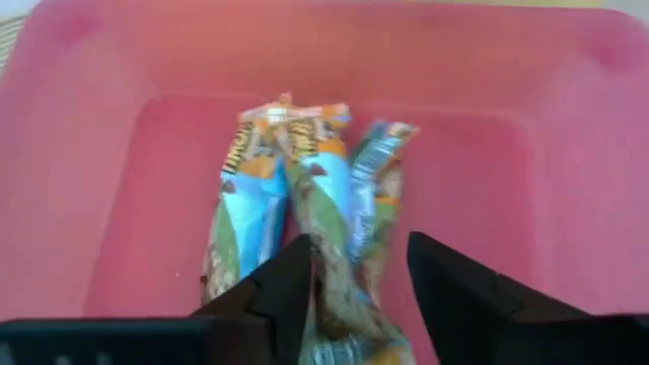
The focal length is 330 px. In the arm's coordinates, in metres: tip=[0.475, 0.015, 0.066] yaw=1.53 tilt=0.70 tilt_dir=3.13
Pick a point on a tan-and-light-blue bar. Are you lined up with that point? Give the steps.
Tan-and-light-blue bar: pixel (336, 284)
Spot straight below the gripper: (355, 250)
Gap right in the picture ≈ -0.007 m
Gap up in the picture ≈ -0.013 m
Picture right, in the arm's axes = (cos(yaw), sin(yaw)) = (cos(1.53), sin(1.53)) = (0.041, 0.999)
Picture up, in the arm's axes = (-sin(yaw), cos(yaw)) = (-0.999, 0.041)
Move = gap right × picture right + gap up × picture up = -0.007 × (0.041, 0.999) + (-0.013) × (-0.999, 0.041) = (0.013, -0.008) m
New position = tip + move = (0.475, 0.015) + (0.013, -0.008) = (0.488, 0.007) m
Length of the move = √(0.013² + (-0.008)²) = 0.015 m
Lined up (within 0.02 m)? 0.015 < 0.02, so yes
